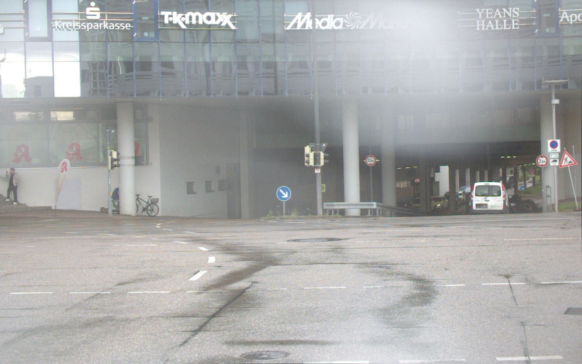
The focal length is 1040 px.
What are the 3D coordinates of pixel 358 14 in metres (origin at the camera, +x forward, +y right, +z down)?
(49.22, 3.28, -7.69)

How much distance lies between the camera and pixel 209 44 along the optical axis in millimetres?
48295

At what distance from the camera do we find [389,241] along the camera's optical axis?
21172 millimetres

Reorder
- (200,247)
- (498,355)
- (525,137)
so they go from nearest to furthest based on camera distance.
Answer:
(498,355) → (200,247) → (525,137)

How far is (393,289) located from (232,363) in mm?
4936

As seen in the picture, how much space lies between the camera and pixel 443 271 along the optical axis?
47.8 ft

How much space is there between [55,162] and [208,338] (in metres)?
44.2

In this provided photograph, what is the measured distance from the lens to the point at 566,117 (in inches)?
2234

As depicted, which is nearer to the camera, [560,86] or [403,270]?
[403,270]

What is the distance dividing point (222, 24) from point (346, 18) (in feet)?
19.2

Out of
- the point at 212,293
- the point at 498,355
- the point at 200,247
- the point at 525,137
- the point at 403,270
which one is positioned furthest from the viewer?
the point at 525,137

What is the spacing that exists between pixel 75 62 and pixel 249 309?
3784 cm

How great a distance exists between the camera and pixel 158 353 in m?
7.98

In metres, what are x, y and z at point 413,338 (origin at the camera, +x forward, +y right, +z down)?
(8.45, 1.01, 1.29)

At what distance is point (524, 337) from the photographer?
8432mm

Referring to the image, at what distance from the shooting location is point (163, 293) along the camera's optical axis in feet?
40.1

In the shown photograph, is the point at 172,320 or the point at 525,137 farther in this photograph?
the point at 525,137

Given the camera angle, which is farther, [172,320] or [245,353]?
[172,320]

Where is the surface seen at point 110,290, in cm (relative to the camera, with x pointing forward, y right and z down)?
(1265, -217, 135)

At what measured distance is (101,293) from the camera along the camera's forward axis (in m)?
12.5

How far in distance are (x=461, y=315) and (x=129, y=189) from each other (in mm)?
41816

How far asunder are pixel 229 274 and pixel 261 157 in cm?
4896

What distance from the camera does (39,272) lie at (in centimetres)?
1511
